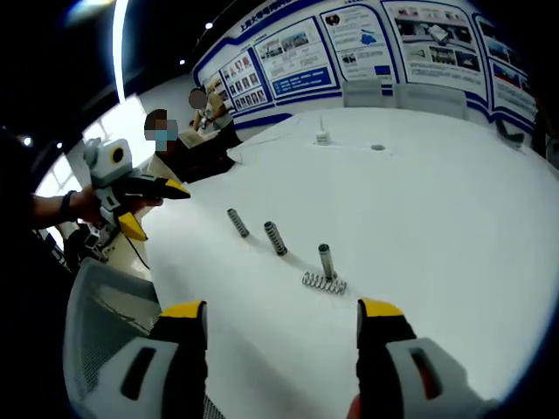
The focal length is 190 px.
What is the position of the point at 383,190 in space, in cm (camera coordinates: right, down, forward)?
(18.3, -4.6, 29.4)

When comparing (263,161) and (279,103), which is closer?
(263,161)

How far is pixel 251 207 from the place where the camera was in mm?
385

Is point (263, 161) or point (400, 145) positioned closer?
point (400, 145)

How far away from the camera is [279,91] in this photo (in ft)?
7.719

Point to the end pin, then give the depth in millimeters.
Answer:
(237, 222), 298 millimeters

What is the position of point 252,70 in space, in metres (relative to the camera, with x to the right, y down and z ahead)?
(-0.489, -2.408, 2.292)

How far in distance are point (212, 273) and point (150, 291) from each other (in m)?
0.176

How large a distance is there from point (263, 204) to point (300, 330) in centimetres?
26.0

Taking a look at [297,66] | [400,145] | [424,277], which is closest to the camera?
[424,277]

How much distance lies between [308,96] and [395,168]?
239.5 cm

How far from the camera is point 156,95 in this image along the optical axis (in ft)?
9.492

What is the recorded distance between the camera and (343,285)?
0.632 ft

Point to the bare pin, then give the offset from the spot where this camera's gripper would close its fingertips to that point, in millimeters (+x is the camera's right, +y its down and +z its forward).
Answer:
(327, 259), offset (42, -17, 56)

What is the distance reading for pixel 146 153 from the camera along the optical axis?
10.374 ft

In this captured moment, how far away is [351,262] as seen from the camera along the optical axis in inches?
8.49

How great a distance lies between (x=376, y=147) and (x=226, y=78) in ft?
12.043

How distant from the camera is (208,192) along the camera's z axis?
1.757 ft

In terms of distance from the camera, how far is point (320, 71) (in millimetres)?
1737

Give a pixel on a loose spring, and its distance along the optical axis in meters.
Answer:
(325,281), 0.207 meters
